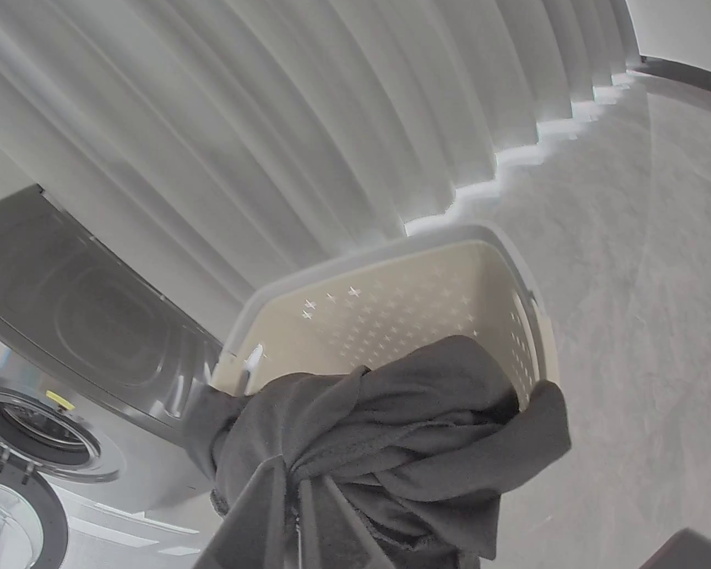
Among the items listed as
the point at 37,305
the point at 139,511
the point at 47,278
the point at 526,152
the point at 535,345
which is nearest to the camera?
the point at 535,345

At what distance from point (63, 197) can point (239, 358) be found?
0.629m

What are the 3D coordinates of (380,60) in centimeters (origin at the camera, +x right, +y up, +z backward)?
(8.4, 54.2, -61.4)

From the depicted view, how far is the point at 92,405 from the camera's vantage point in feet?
1.067

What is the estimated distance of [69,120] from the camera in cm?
41.3

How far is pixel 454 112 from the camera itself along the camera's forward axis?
76.4 cm

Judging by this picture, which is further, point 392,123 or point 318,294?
point 392,123

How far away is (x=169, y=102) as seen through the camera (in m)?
0.517

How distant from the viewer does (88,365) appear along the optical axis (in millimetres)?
347

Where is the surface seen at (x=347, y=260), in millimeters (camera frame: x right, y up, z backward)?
(-10, 32, -385)

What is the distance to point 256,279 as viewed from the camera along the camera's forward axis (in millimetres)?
779

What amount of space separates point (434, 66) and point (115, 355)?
3.381 ft

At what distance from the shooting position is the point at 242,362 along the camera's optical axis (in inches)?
15.17

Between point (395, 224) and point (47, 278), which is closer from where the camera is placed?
point (47, 278)

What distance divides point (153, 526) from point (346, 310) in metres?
0.923

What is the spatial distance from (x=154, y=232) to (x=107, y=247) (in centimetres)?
13.4

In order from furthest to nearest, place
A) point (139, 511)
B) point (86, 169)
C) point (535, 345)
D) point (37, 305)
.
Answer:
point (139, 511)
point (86, 169)
point (37, 305)
point (535, 345)

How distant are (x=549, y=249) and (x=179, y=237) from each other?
3.131 ft

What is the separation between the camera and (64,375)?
11.49 inches

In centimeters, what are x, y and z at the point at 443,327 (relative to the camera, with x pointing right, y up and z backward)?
(13.6, -6.4, -43.8)

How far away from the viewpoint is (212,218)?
0.668 meters

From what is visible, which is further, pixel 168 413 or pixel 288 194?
pixel 288 194

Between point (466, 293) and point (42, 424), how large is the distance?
1.053m
